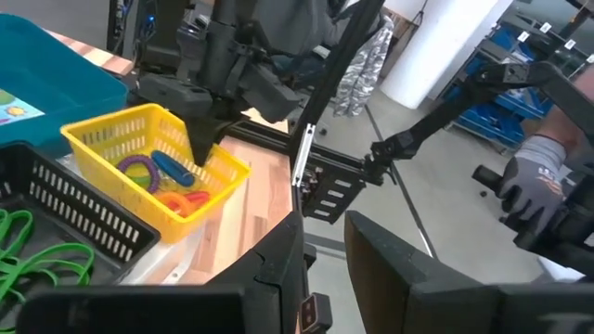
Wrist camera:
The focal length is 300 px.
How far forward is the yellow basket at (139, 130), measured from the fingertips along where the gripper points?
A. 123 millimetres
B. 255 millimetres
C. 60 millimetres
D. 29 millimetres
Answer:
B.
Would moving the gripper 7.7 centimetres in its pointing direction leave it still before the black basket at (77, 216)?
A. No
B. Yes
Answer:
B.
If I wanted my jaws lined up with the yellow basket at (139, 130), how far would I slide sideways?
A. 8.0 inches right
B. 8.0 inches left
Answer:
B.
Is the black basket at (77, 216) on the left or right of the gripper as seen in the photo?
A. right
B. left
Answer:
B.
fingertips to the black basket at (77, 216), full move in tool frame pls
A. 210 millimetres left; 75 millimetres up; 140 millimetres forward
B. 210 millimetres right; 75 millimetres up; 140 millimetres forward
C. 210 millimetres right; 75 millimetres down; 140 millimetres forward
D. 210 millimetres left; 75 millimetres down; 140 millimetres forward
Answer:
D.
